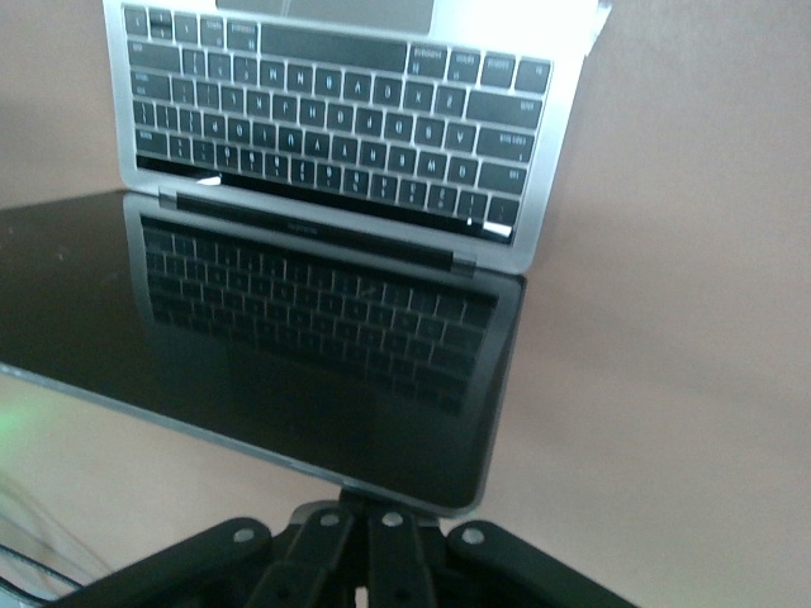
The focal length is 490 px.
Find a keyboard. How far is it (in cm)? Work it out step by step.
Pixel: (409, 132)
Edge pixels: (314, 201), (338, 33)
Apparent size = √((338 − 314)² + (201 − 33)²) = 170 px
Physical size ≈ 10.0 cm
Depth = focal length × physical size / apparent size = 490 × 10.0 / 170 = 28.8 cm
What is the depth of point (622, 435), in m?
0.333
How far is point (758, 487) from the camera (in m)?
0.319
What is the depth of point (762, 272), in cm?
27.4
